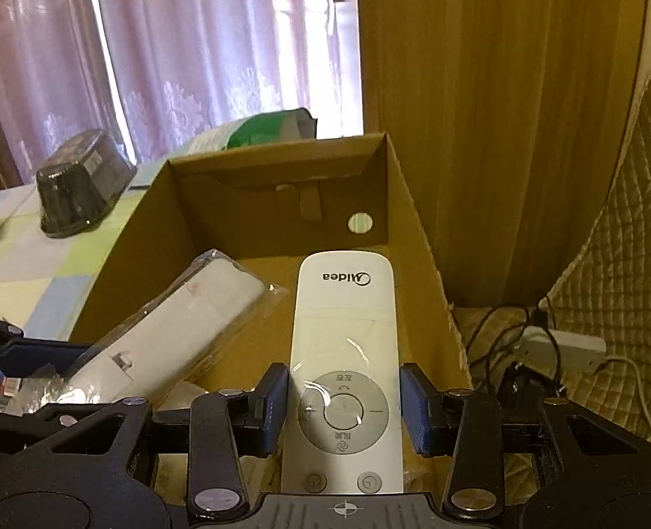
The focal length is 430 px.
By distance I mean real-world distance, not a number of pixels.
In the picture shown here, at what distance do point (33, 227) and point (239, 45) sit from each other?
1.016m

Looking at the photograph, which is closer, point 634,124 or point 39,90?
point 634,124

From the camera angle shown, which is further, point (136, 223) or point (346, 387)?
point (136, 223)

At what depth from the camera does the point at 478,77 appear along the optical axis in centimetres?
61.1

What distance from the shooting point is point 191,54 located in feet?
4.397

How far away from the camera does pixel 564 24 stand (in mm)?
543

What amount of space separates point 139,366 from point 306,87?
4.531ft

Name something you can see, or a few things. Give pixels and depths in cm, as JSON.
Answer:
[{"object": "power strip", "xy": [563, 349], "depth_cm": 63.8}, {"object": "Midea remote", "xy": [343, 332], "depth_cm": 15.5}]

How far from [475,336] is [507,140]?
34.3 centimetres

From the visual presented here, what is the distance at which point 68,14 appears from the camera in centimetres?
116.1

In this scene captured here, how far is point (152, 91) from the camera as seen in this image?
4.604 feet

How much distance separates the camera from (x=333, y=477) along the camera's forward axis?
0.125m

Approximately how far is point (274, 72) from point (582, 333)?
1.216 meters

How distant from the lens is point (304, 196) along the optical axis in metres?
0.416

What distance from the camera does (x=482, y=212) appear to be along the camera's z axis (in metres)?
0.777

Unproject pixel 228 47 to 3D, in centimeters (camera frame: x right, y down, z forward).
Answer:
(-33.4, -73.0, 132.8)

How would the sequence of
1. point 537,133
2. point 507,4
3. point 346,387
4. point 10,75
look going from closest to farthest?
point 346,387 → point 507,4 → point 537,133 → point 10,75

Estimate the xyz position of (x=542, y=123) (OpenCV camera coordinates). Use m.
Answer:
(0.369, -0.244, 0.659)
